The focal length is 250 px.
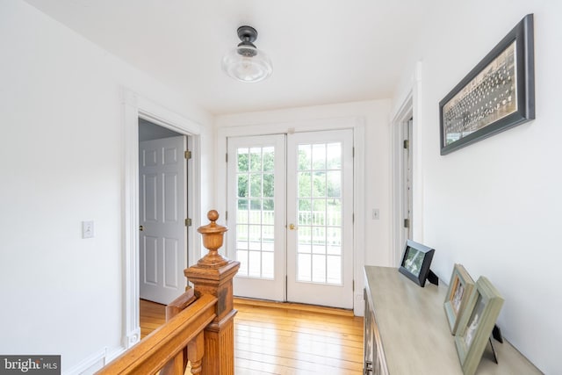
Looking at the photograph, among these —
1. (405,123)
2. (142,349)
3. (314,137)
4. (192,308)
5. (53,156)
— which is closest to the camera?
(142,349)

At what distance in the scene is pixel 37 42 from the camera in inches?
52.2

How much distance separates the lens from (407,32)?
1.49m

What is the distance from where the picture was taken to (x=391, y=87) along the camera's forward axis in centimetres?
228

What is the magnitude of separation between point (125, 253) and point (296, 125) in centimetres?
204

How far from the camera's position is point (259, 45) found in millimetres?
1617

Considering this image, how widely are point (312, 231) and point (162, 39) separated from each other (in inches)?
85.4

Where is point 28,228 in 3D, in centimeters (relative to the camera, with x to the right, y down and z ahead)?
(-131, 21, 128)

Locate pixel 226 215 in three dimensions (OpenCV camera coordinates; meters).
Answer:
(-0.67, 0.35, 3.05)

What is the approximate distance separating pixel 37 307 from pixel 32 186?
0.64 m

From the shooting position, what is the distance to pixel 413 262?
108cm

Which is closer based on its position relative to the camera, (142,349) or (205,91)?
(142,349)

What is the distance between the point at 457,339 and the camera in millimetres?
611

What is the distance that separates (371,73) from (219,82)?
130 centimetres

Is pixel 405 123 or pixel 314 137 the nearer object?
pixel 405 123

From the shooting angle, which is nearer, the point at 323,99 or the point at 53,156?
the point at 53,156

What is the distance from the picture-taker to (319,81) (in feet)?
7.06

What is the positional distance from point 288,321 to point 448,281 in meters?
1.81

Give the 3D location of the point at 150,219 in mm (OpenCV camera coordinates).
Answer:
(-1566, 380, 2969)

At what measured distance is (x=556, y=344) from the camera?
52cm

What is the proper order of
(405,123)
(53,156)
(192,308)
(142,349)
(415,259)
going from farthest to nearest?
(405,123)
(53,156)
(415,259)
(192,308)
(142,349)

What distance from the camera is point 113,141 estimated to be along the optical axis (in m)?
1.76

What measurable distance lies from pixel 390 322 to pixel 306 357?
4.96ft
